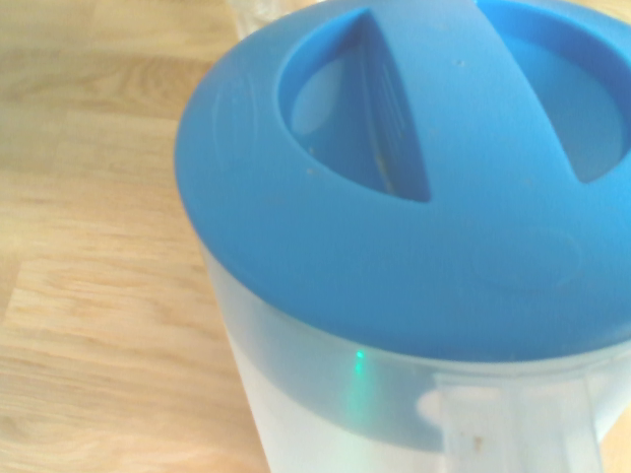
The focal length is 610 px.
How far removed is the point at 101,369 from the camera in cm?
36.2

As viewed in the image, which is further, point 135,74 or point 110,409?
point 135,74

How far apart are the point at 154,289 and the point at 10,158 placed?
0.445 feet

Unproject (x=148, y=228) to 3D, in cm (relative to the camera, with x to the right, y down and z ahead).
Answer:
(-10.6, -0.5, 39.2)

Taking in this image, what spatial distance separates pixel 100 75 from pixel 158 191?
101 mm

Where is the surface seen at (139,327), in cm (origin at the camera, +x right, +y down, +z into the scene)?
(-10.5, 5.4, 37.1)

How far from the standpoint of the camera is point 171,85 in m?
0.43

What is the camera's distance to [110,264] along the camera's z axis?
38.4 centimetres

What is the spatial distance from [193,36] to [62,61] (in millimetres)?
93

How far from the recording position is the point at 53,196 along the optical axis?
1.315 ft

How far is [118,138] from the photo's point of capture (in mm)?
415

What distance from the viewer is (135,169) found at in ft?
1.34

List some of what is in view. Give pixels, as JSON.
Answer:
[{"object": "blue lid", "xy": [441, 266]}]

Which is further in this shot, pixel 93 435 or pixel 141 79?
pixel 141 79

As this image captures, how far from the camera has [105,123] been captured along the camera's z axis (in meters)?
0.42

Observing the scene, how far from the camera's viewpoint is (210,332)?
0.37m

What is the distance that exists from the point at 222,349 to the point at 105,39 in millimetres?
242
